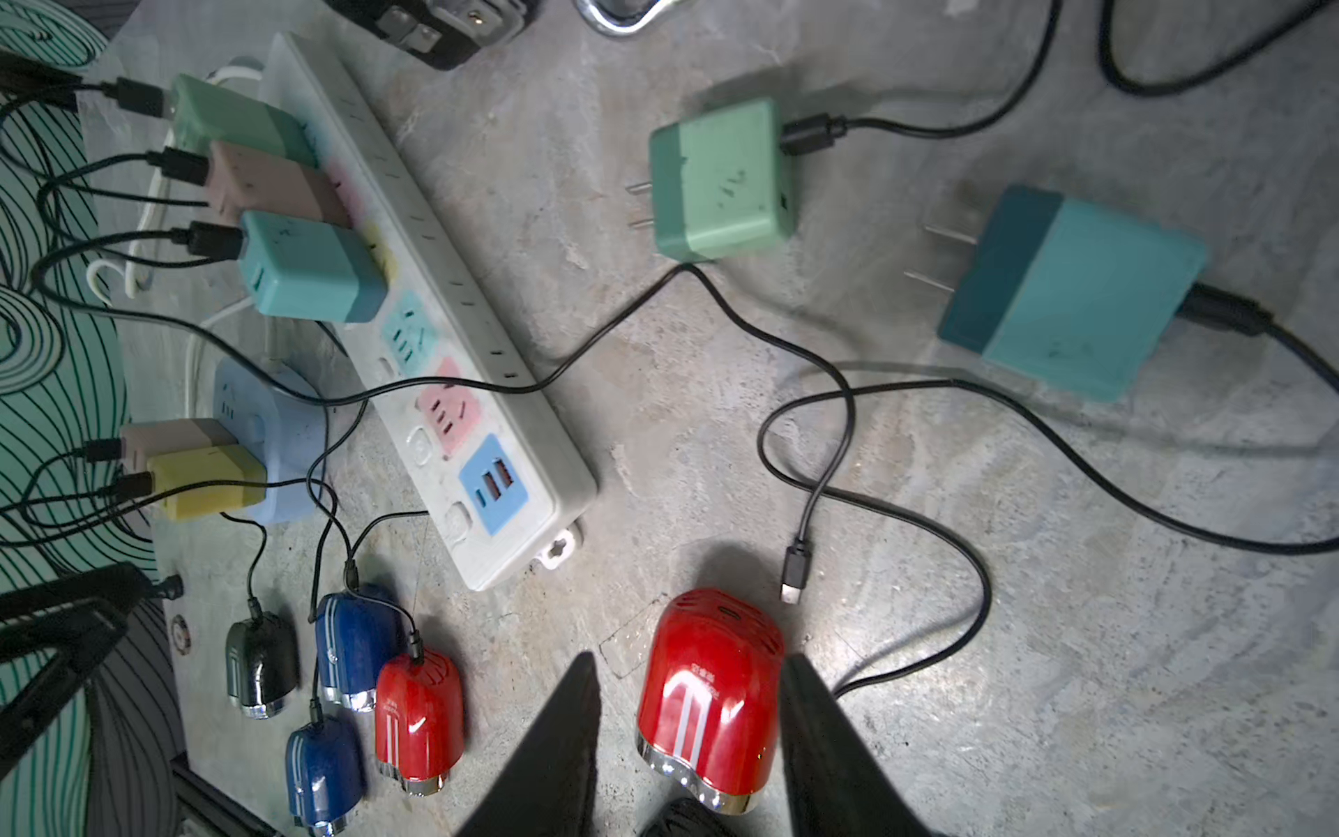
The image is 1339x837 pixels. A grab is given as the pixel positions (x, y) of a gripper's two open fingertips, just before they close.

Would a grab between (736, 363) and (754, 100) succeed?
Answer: Yes

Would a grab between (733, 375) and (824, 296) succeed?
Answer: Yes

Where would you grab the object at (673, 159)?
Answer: [[751, 365], [792, 97]]

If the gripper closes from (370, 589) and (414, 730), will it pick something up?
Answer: No

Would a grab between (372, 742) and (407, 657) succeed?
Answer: No

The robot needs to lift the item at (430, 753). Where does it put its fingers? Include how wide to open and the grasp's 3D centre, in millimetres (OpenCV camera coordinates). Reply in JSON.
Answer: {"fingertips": [[402, 644], [462, 783]], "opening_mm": 85, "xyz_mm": [-154, 171, 289]}

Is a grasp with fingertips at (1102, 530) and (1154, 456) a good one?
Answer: Yes

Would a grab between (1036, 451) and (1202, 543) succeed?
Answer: No

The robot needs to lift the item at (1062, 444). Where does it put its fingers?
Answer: [[1060, 499], [1122, 442]]

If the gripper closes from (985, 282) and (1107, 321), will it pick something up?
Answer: No

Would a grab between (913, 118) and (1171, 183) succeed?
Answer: No

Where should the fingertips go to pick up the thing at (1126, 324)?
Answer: [[925, 260], [1185, 349]]

